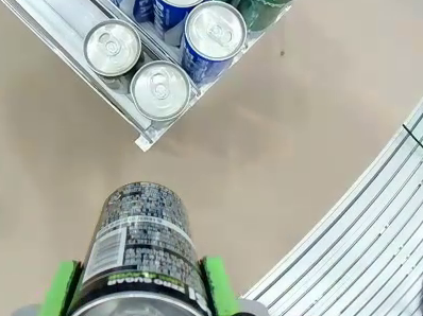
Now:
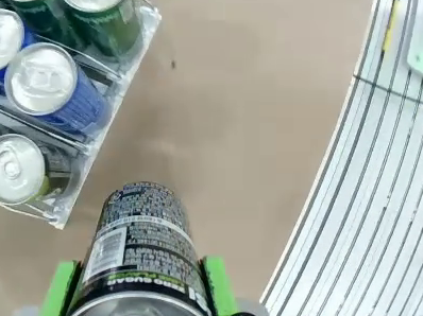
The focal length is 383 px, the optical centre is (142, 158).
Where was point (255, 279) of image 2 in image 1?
[279, 247]
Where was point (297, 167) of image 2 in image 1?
[341, 172]
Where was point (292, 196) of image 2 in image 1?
[330, 193]
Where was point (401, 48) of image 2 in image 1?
out of view
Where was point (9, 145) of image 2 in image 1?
[164, 70]
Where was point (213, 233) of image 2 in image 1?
[262, 199]
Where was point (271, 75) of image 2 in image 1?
[349, 95]
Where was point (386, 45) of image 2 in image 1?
out of view
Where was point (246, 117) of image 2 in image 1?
[319, 118]
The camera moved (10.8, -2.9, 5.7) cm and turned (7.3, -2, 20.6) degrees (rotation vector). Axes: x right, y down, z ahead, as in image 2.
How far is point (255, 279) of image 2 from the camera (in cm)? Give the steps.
Match in image 1: (279, 247)
Lens distortion: too large to triangulate
Depth ≈ 37.3 cm
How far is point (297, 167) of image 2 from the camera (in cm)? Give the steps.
Match in image 1: (341, 172)
Lens distortion: too large to triangulate
Depth ≈ 37.7 cm
